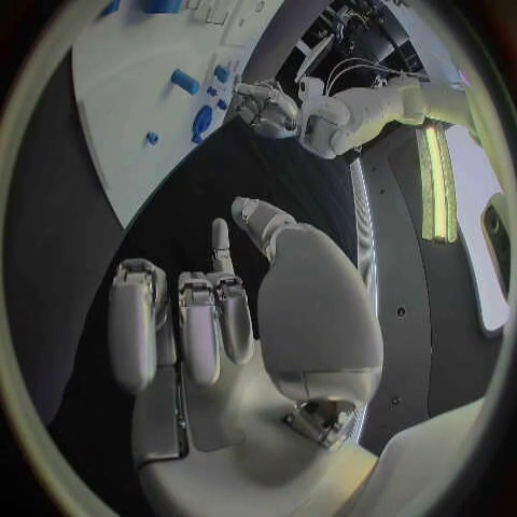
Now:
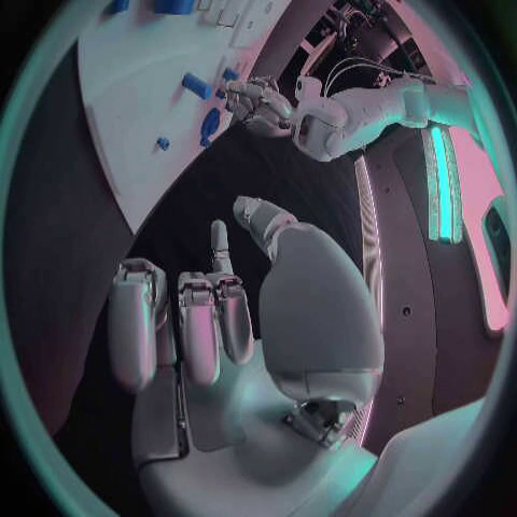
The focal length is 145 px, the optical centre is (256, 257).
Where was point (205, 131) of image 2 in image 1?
[196, 128]
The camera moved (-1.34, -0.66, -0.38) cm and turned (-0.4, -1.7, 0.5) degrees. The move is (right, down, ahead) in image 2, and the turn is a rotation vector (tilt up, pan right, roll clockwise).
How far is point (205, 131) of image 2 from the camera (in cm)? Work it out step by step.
Same point in image 1: (196, 128)
Lens distortion: too large to triangulate
Depth ≈ 27.5 cm
